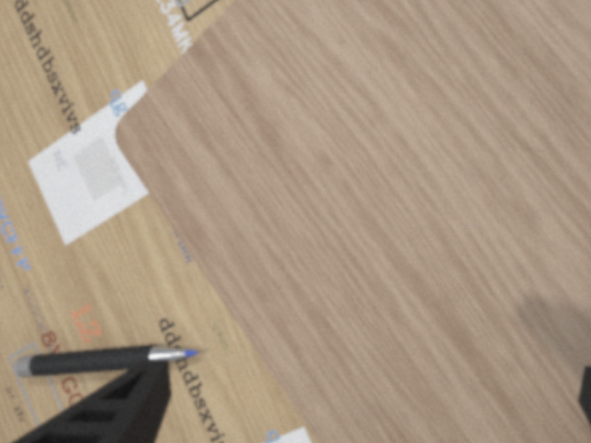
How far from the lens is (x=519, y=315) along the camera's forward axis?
22.6cm

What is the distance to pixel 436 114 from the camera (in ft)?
0.775

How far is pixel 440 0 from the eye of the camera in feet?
0.768

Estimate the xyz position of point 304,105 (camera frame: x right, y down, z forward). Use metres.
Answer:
(0.004, -0.048, 0.258)

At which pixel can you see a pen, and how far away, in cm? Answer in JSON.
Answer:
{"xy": [95, 360], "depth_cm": 29.3}

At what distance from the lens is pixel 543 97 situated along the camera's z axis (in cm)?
22.0

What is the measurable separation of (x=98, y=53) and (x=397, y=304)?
18.1 centimetres

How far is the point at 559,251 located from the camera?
0.720 feet

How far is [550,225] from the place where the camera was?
0.221 m

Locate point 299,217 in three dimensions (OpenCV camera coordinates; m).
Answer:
(0.002, -0.002, 0.261)

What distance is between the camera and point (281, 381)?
0.267m

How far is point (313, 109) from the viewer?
0.841 feet
